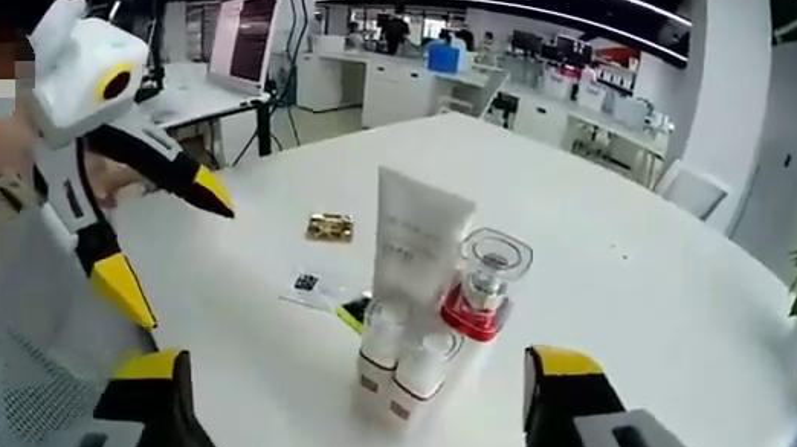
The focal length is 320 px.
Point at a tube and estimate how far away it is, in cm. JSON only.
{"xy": [425, 218], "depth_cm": 17.3}
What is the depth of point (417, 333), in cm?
16.8
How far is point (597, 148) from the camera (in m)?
3.373
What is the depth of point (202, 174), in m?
0.227
